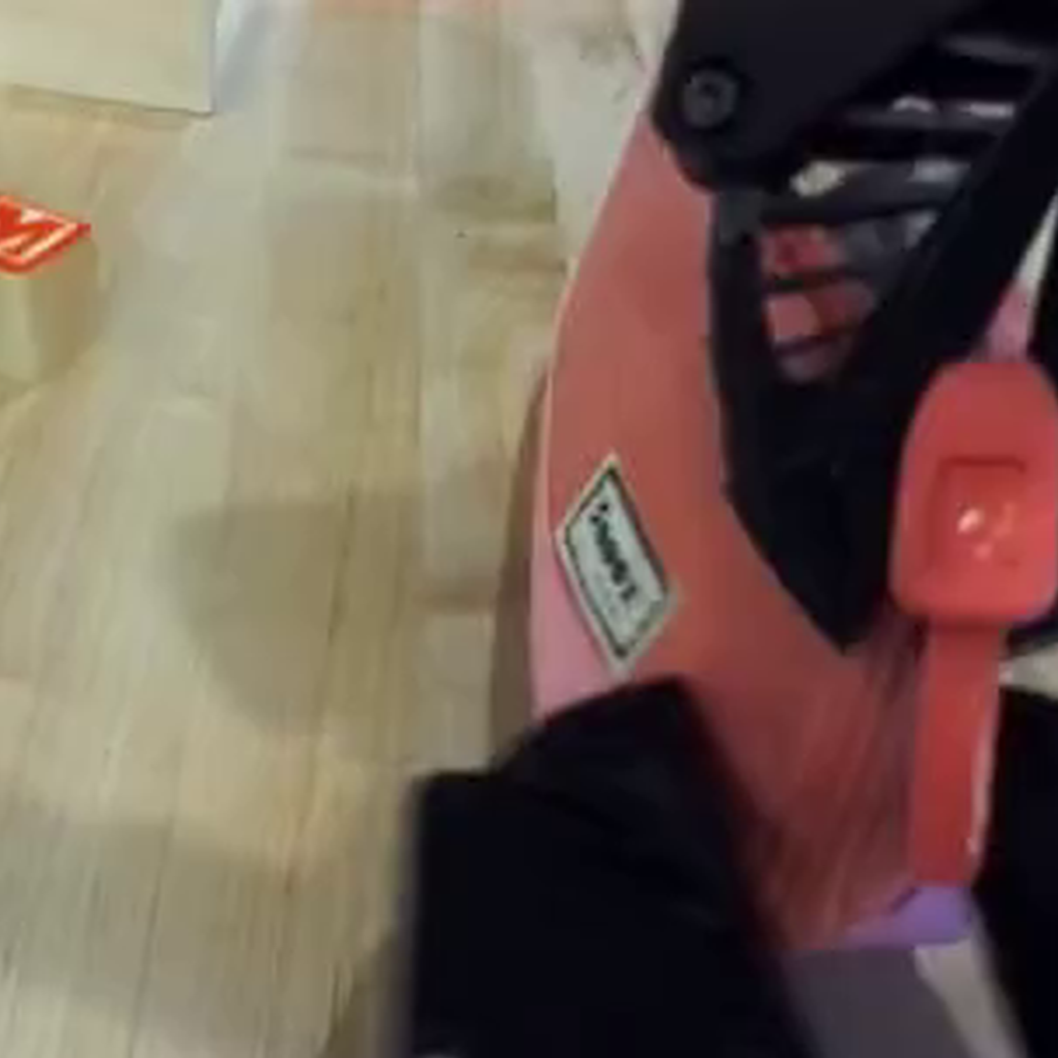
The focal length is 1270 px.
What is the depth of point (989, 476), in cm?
13.6
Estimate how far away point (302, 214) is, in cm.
39.2
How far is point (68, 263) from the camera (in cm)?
30.7
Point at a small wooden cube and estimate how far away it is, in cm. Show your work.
Pixel: (15, 249)
Edges: (10, 197), (10, 375)
Size in the image = 375 − 197 = 178 px
Real size ≈ 4.3 cm
Depth = focal length × real size ÷ size in the image = 1270 × 4.3 ÷ 178 = 30.7 cm
